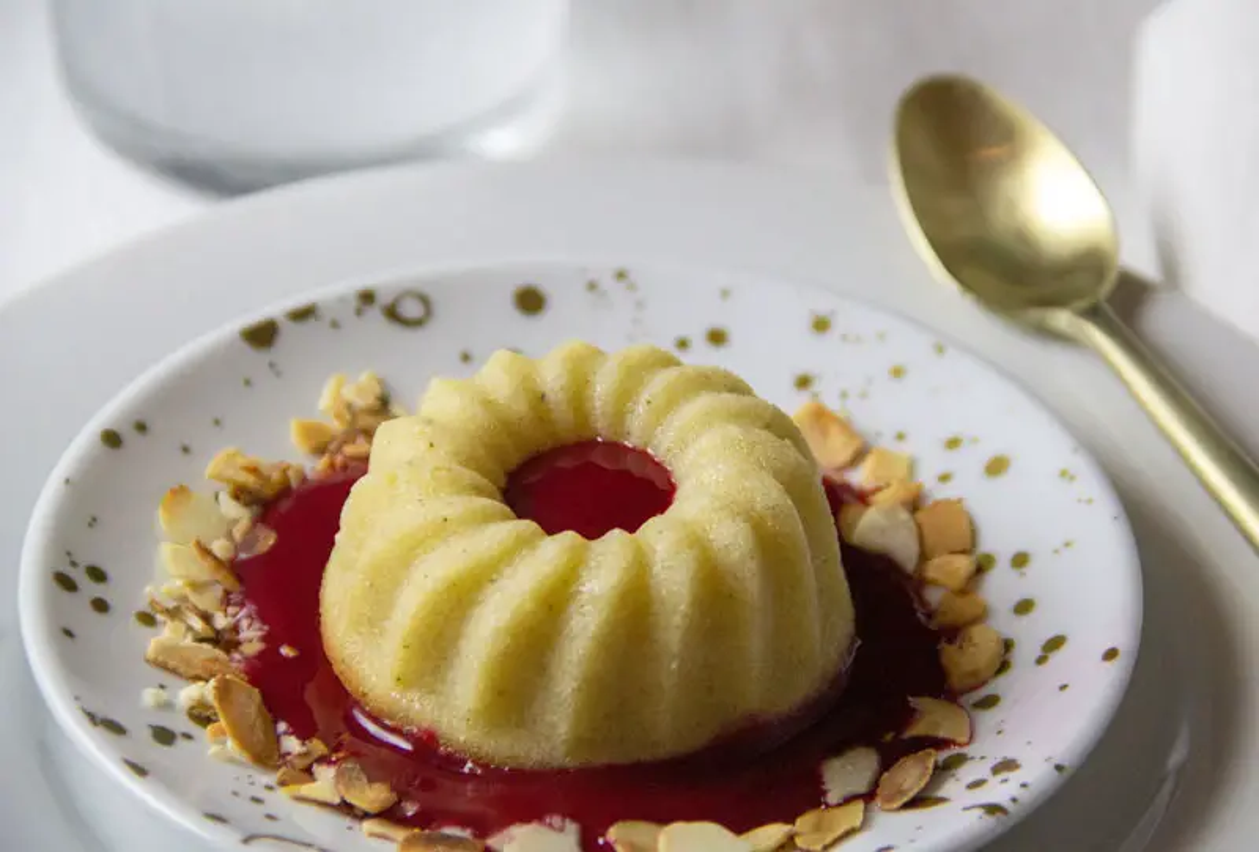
**Question:** The spoon bowl at (1001, 202) — depth? No need to be exact.
**Answer:** 17 inches

**Question:** Which object has the greater depth, the mini bundt cake or the point at (364, 296)?
**Answer:** The point at (364, 296)

**Question:** Compare the depth of the point at (1012, 589) and the point at (1041, 251); which is closer to the camera?
**Answer:** The point at (1012, 589)

**Question:** I want to know how far the point at (1258, 591) is from the camera. No need to be exact.
**Answer:** 14 inches

